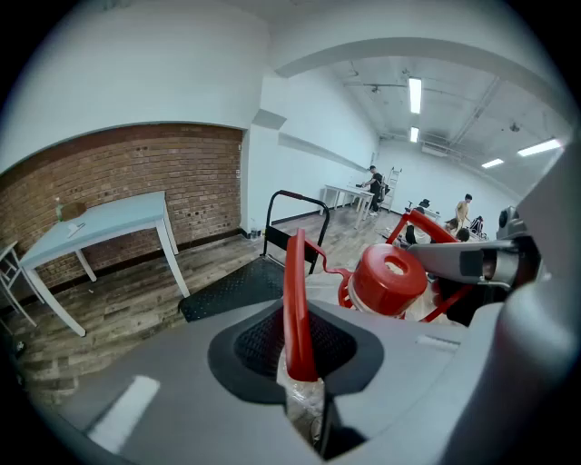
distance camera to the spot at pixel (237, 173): 1.59 m.
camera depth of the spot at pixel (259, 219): 1.87 m.
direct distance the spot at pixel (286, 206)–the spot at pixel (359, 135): 3.26 m.
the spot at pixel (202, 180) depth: 1.32 m.
